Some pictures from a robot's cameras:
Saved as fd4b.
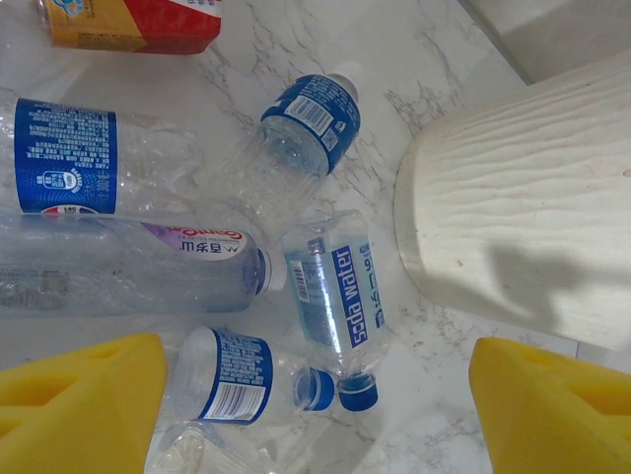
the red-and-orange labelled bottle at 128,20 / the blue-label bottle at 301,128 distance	11.4 centimetres
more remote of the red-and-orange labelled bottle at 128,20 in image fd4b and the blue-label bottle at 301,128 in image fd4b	the blue-label bottle
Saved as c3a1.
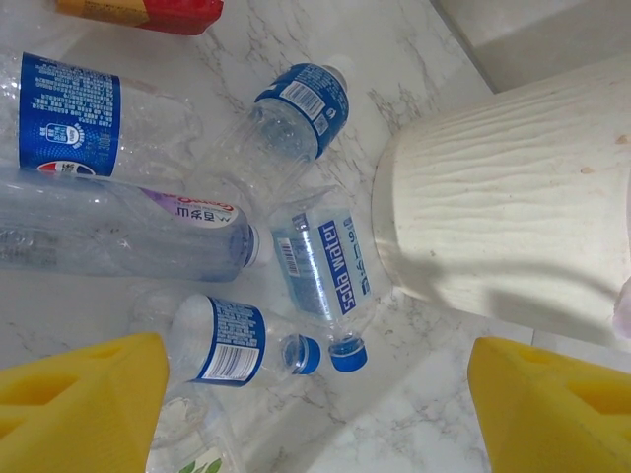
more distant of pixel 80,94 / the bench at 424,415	the bench at 424,415
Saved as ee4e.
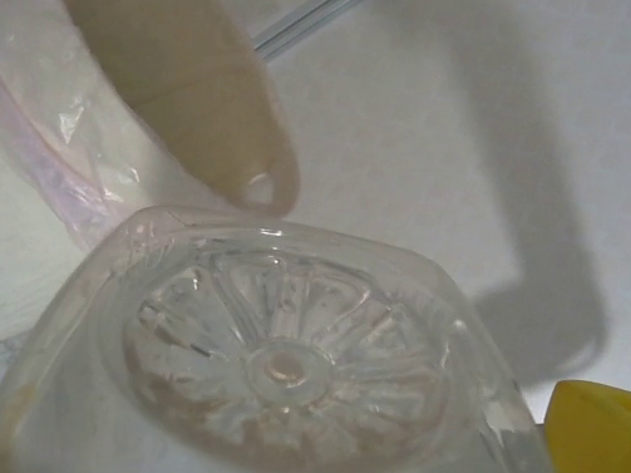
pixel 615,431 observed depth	7.5 centimetres
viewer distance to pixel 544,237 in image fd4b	26.4 centimetres
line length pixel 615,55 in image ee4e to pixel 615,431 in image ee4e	74.4 centimetres
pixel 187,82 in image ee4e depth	48.7 centimetres
